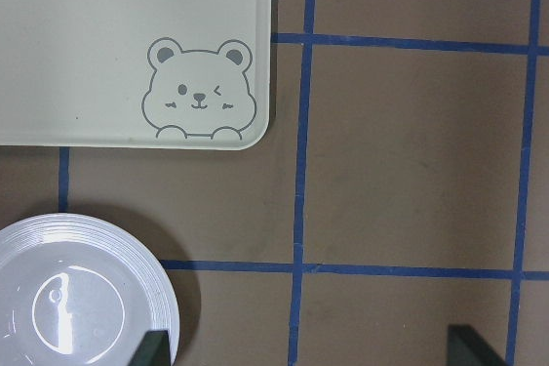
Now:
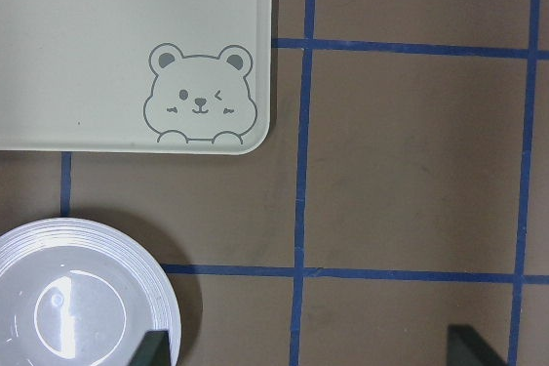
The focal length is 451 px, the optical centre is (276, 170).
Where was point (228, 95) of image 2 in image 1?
[227, 90]
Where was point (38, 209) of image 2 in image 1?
[36, 204]
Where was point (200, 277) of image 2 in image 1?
[199, 273]
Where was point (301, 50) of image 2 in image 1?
[301, 45]
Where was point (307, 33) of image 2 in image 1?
[307, 28]
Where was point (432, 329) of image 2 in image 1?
[431, 325]
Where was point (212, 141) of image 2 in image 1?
[211, 136]
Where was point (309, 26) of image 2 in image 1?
[309, 21]
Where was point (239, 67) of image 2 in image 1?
[238, 62]
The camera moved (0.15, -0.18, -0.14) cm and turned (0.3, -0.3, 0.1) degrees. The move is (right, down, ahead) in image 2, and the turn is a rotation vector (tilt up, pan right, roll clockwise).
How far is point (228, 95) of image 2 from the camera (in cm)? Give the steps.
Match in image 1: (227, 90)
Lens distortion: small
Corrected for the turn = (227, 90) rotated by (-0.3, 0.3, -0.1) degrees = (229, 93)
Shift in y = 93 - 95 = -2 px, too small to triangulate
Depth ≈ 46.6 cm
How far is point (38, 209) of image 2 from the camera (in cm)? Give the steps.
Match in image 1: (36, 204)
Lens distortion: small
Corrected for the turn = (36, 204) rotated by (-0.3, 0.3, -0.1) degrees = (39, 207)
Shift in y = 207 - 209 = -2 px, too small to triangulate
Depth ≈ 46.8 cm
